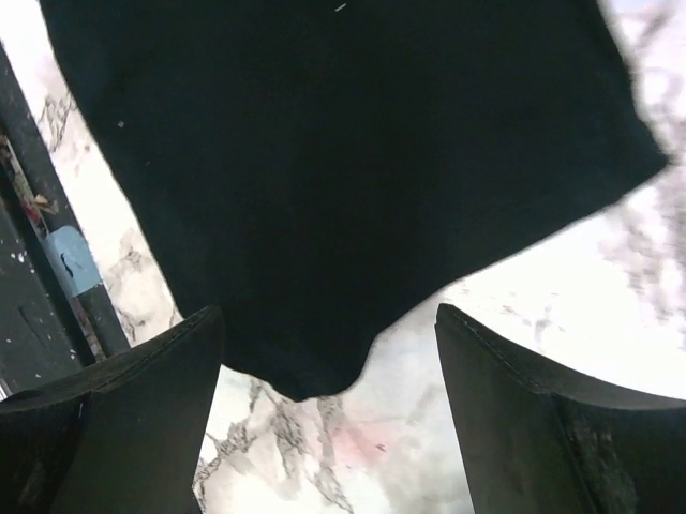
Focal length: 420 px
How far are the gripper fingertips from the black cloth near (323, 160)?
59 millimetres.
